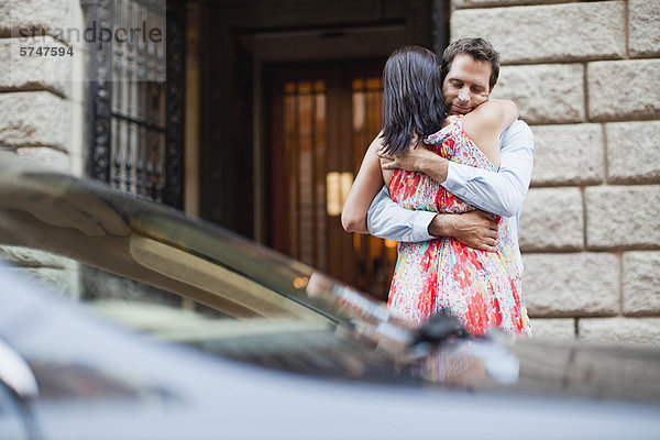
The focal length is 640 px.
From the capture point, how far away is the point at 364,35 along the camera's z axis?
703cm

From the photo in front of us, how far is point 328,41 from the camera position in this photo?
7.13 m

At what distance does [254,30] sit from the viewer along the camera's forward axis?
662 cm

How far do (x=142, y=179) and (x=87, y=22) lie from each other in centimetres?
140

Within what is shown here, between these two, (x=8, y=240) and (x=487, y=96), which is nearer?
(x=8, y=240)

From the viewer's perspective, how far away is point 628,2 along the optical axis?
166 inches

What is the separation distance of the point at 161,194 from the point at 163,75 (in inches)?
43.8

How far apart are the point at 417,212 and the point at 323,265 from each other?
4.97 meters

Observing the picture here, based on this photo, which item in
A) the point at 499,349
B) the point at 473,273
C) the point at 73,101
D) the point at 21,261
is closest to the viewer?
the point at 21,261

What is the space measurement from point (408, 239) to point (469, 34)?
2490mm

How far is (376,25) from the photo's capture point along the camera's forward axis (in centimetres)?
654

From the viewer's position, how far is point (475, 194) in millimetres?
2182

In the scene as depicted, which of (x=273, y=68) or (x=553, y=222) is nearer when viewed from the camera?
(x=553, y=222)

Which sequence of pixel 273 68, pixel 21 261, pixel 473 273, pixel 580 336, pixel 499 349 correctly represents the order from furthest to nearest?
pixel 273 68, pixel 580 336, pixel 473 273, pixel 499 349, pixel 21 261

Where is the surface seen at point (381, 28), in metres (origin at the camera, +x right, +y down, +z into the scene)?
(0.54, -2.03, 6.75)

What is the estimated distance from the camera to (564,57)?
4.23m

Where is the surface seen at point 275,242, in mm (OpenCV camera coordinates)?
(-620, 257, 7281)

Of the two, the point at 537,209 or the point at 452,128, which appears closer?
the point at 452,128

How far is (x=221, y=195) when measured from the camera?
6.33 meters

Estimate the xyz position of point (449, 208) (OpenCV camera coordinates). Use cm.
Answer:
(43, -4, 230)

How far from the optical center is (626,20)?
4.23m

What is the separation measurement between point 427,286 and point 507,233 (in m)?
0.38

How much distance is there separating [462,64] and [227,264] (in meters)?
1.20
